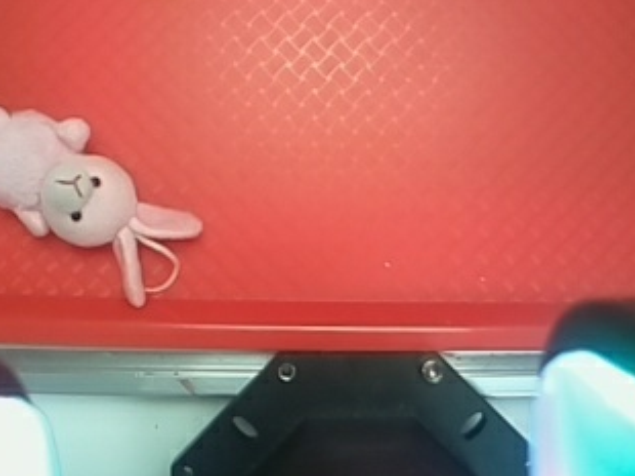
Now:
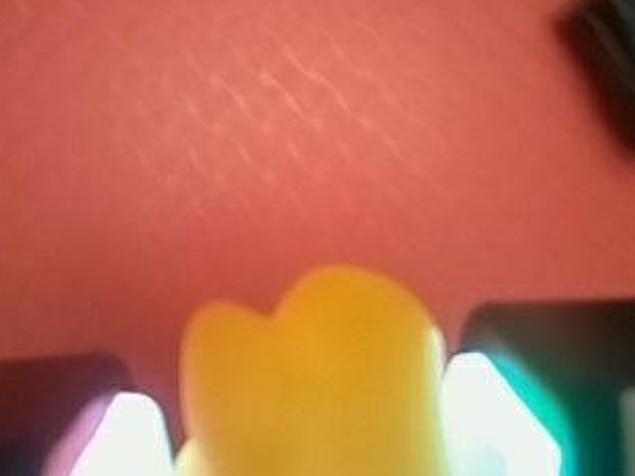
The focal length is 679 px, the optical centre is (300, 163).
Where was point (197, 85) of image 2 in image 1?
out of view
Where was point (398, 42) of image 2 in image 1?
out of view
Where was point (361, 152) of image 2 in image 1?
out of view
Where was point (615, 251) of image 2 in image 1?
out of view
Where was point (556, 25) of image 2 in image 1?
out of view
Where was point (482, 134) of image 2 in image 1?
out of view
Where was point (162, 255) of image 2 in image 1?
out of view
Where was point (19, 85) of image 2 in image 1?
out of view
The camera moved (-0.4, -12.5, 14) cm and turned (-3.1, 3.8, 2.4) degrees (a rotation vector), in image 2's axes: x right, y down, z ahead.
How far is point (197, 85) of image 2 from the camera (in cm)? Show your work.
Same point in image 1: out of view, so can't triangulate
Estimated depth ≈ 15.7 cm
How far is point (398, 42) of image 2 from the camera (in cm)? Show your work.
Same point in image 1: out of view, so can't triangulate
Estimated depth ≈ 16.2 cm
